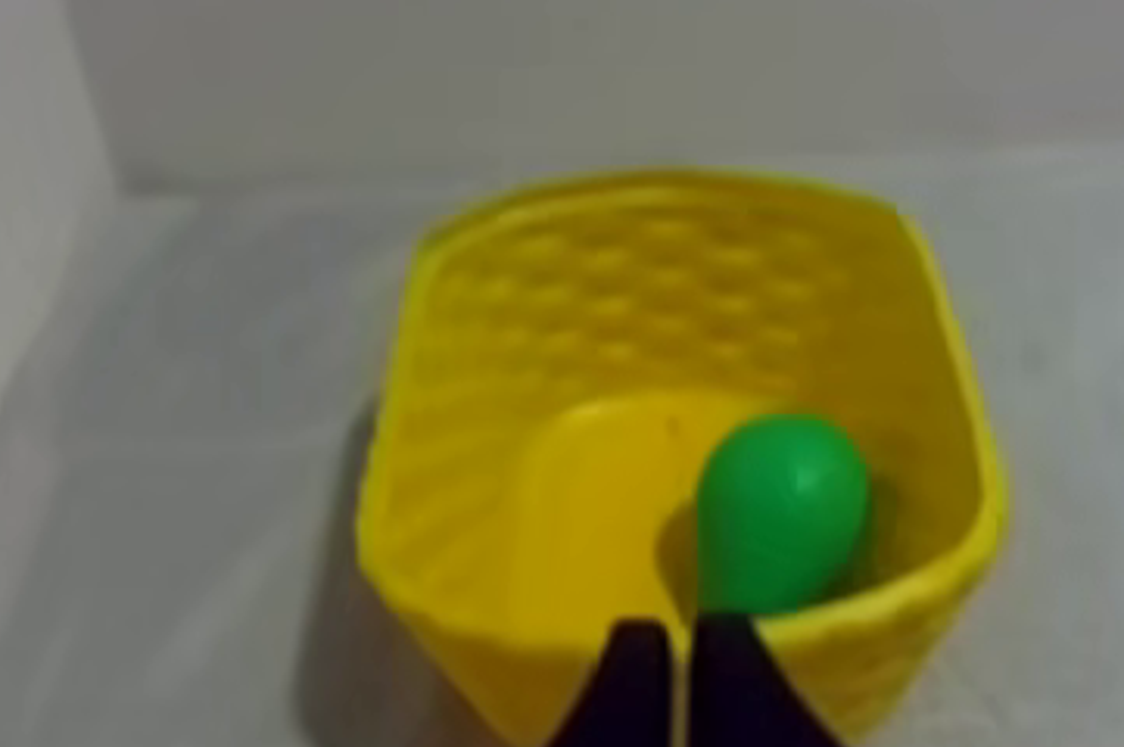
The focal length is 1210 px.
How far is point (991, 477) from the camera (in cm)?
34.1
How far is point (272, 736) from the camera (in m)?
0.419
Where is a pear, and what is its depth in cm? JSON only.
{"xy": [779, 508], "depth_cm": 41.9}
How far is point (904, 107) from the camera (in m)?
0.684
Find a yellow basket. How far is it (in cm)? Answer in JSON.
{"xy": [418, 378], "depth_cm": 43.0}
